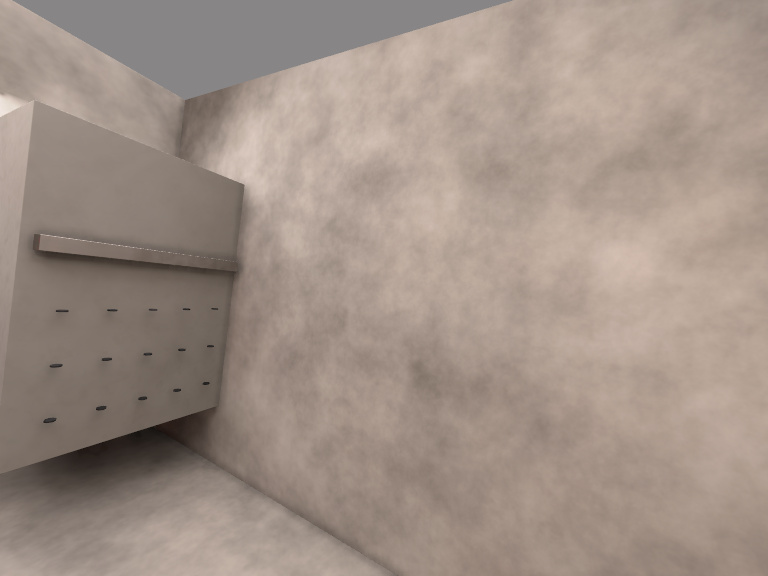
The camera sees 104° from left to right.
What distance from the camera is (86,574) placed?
95.7cm

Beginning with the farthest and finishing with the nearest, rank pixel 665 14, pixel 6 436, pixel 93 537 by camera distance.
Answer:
pixel 93 537 → pixel 6 436 → pixel 665 14

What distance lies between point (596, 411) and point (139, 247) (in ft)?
5.452

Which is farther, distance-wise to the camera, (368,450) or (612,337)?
(368,450)

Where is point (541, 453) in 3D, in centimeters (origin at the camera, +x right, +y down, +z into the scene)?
(46.4, 48.8, 89.2)

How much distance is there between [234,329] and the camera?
1.540 meters

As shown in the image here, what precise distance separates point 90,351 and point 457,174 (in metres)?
1.452

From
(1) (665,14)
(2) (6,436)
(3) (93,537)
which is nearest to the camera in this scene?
(1) (665,14)

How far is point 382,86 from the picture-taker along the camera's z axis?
1206 mm

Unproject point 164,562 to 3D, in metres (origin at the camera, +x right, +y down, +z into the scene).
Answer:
(-0.743, 0.930, 1.025)

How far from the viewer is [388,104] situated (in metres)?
1.189

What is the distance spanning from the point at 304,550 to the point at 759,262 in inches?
64.10

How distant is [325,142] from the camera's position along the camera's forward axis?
4.349ft

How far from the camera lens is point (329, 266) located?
4.209 ft

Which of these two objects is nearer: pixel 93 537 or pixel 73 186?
pixel 73 186

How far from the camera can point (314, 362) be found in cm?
129.5

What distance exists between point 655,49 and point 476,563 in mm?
1585

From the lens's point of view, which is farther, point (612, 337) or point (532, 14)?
point (532, 14)

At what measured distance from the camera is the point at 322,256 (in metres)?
1.303

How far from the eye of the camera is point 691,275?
29.97 inches

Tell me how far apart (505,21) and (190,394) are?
6.418 feet

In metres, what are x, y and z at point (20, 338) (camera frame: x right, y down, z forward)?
(-1.127, 0.157, 0.939)

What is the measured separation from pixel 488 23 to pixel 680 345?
1.143m
